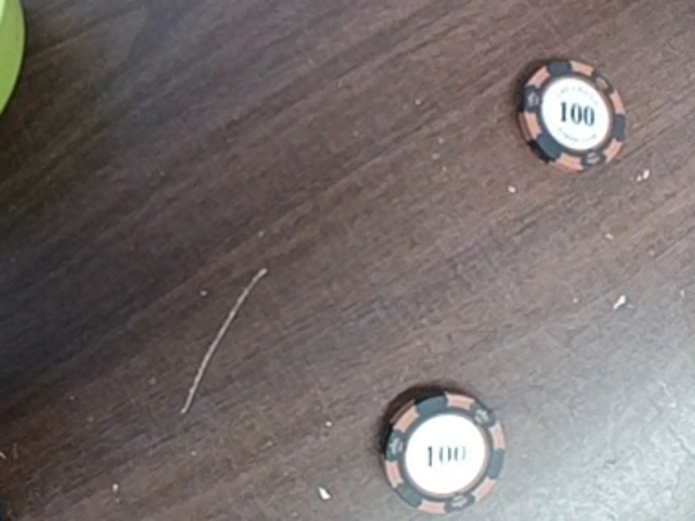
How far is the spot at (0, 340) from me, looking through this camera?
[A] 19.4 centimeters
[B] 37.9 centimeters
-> A
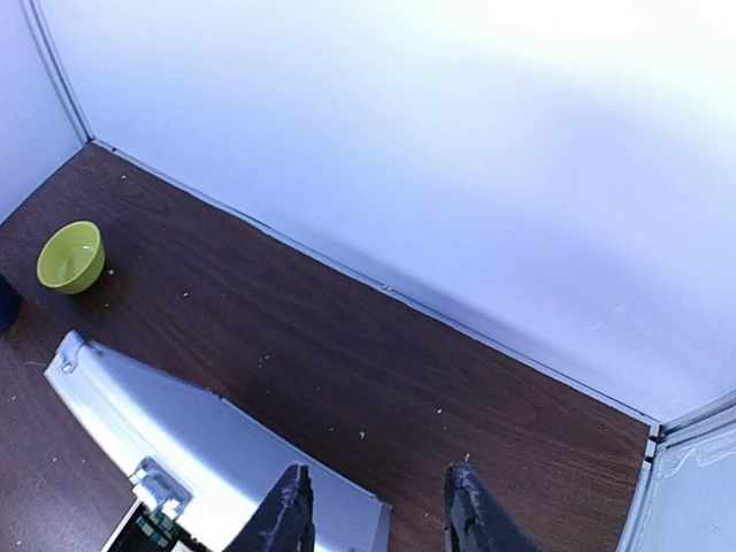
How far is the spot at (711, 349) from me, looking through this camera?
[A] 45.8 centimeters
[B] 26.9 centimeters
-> B
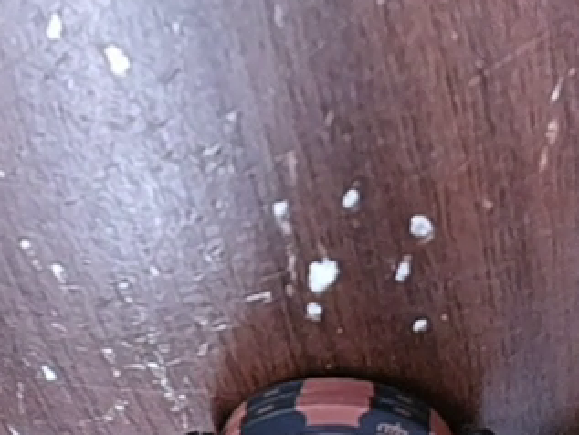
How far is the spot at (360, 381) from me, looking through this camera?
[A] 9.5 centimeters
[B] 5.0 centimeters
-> A
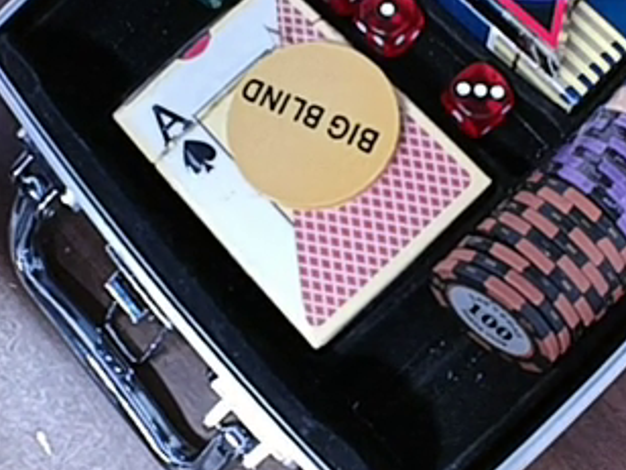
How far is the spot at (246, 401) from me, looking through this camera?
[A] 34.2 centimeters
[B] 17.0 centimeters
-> B
